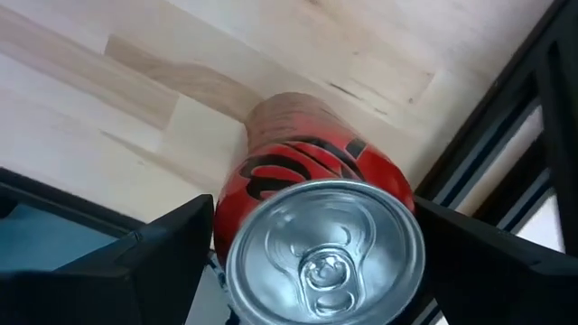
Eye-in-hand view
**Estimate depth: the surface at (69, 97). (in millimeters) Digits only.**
177

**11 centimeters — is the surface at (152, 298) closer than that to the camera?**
Yes

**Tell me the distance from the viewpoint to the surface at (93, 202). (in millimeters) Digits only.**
202

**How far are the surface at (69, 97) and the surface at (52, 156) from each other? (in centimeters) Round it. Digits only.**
4

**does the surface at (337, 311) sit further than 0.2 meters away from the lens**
No

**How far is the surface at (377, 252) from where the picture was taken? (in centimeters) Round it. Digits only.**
8

